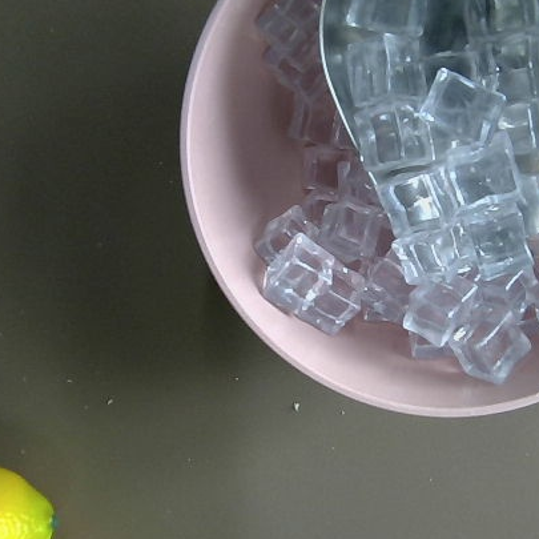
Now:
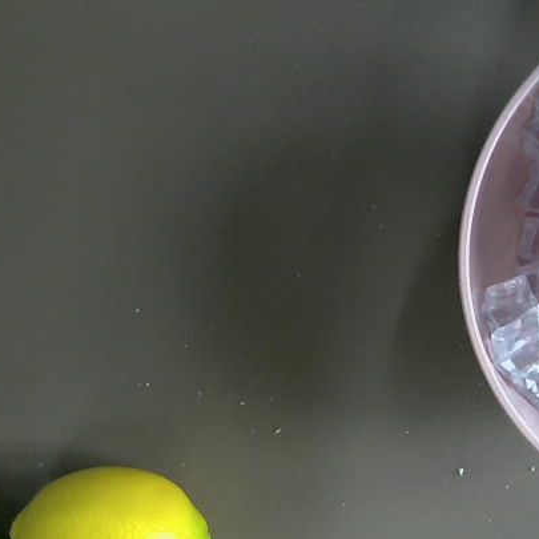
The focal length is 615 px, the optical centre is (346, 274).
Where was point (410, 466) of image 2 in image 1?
[247, 411]
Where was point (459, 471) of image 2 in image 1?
[295, 407]
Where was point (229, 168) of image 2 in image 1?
[6, 148]
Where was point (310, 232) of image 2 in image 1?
[102, 199]
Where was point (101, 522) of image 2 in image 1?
out of view
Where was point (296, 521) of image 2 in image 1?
[146, 484]
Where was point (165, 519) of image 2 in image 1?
out of view
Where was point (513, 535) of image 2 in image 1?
[357, 457]
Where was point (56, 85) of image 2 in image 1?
out of view
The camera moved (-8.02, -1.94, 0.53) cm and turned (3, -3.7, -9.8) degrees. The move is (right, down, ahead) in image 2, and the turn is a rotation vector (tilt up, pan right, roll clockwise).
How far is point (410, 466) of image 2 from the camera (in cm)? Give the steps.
In image 1: (247, 411)
Lens distortion: small
With the camera's turn undone = (247, 411) rotated by (-3, 3.7, 9.8) degrees = (262, 428)
Parallax in x = 262 - 410 = -148 px
Pixels from centre = 262 - 346 = -84 px
Depth = (focal length * move right - pixels from centre * move ahead) / parallax = (615 * (-8.02) - (-84) * 0.53) / (-148) = (-4932.3 - (-44.52)) / (-148) = -4887.78 / (-148) = 33.0 cm
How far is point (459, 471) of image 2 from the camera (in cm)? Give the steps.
In image 1: (295, 407)
Lens distortion: small
With the camera's turn undone = (295, 407) rotated by (-3, 3.7, 9.8) degrees = (309, 433)
Parallax in x = 309 - 459 = -150 px
Pixels from centre = 309 - 346 = -37 px
Depth = (focal length * move right - pixels from centre * move ahead) / parallax = (615 * (-8.02) - (-37) * 0.53) / (-150) = (-4932.3 - (-19.61)) / (-150) = -4912.69 / (-150) = 32.8 cm
